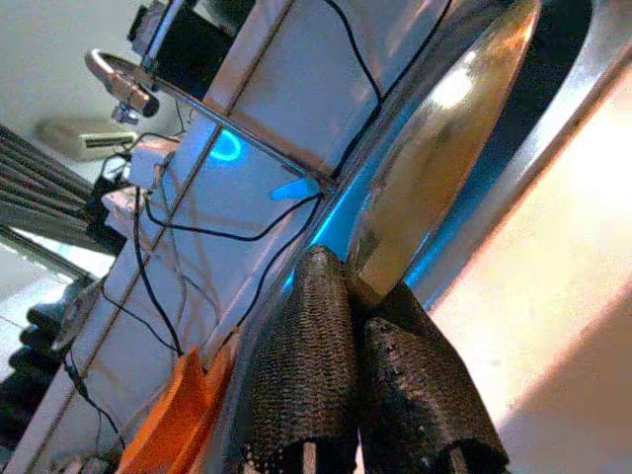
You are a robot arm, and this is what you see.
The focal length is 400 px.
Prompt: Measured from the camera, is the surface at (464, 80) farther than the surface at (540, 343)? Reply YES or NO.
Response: NO

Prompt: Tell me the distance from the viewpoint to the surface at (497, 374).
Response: 11.1 centimeters

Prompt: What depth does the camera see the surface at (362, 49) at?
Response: 56.4 centimeters

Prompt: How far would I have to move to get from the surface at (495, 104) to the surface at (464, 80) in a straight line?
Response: 0.8 centimeters

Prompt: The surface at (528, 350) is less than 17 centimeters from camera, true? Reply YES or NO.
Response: YES

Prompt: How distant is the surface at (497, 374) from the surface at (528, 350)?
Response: 1.1 centimeters

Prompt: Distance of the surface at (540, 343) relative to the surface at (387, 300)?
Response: 6.0 centimeters

